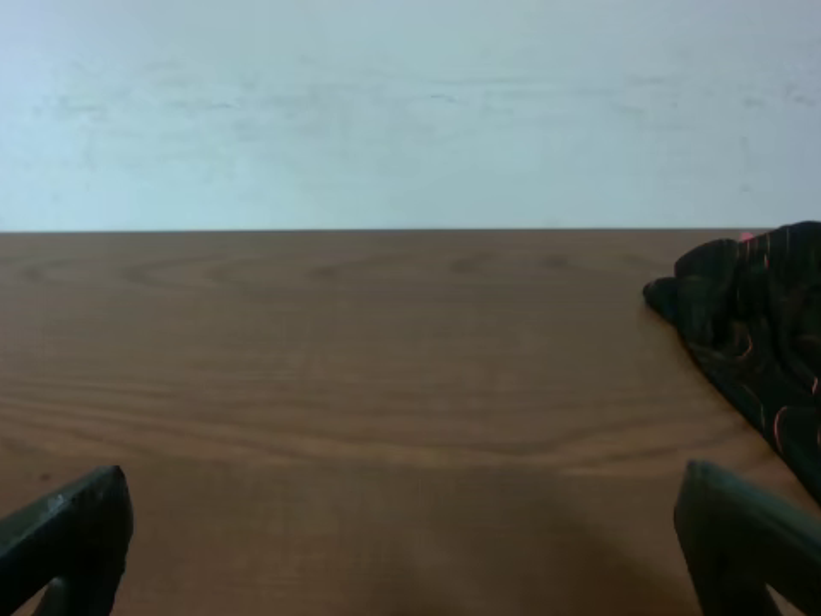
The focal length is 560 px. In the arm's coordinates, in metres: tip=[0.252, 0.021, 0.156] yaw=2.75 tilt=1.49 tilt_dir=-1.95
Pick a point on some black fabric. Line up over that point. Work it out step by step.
Black fabric: pixel (808, 313)
Going straight down, the gripper lands: below the picture
Error right in the picture: about 0.291 m
Error up in the picture: about 0.292 m
Picture right, in the arm's axes = (cos(yaw), sin(yaw)) = (cos(2.75), sin(2.75)) = (-0.924, 0.382)
Picture up, in the arm's axes = (-sin(yaw), cos(yaw)) = (-0.382, -0.924)
Move = error right * picture right + error up * picture up = 0.291 * (-0.924, 0.382) + 0.292 * (-0.382, -0.924) = (-0.380, -0.159) m
Target = tip + move = (0.252, 0.021) + (-0.380, -0.159) = (-0.128, -0.138) m
Distance to move = sqrt((-0.380)^2 + (-0.159)^2) = 0.412 m
Lined up before moving (within 0.02 m)? 0.412 >= 0.02, so no
